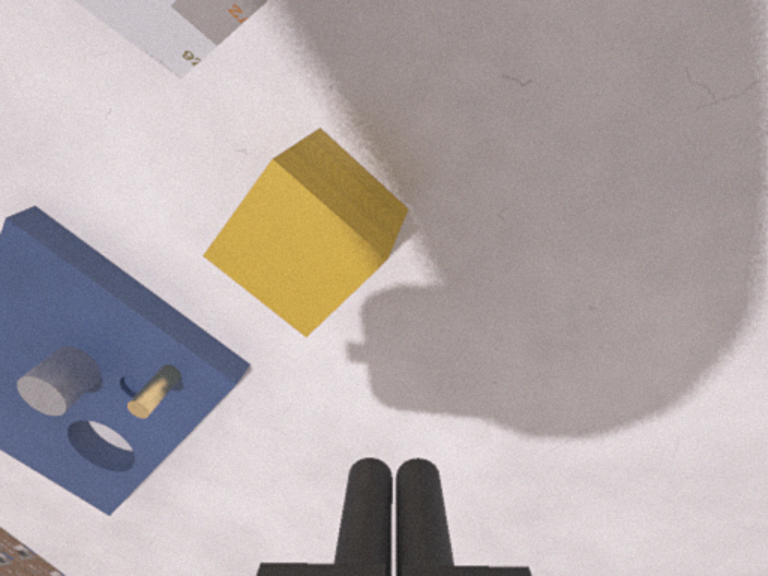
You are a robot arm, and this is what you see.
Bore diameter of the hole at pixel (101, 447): 1.5 inches
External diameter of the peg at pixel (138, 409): 0.4 inches
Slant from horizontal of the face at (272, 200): 0°
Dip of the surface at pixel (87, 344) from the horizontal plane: 2°
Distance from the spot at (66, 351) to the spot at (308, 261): 5.7 inches
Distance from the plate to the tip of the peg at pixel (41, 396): 0.8 inches
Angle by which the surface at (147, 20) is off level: 39°
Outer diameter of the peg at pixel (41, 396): 0.9 inches
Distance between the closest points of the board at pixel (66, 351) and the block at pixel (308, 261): 2.7 inches
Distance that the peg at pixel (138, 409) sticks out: 0.9 inches
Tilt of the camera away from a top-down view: 32°
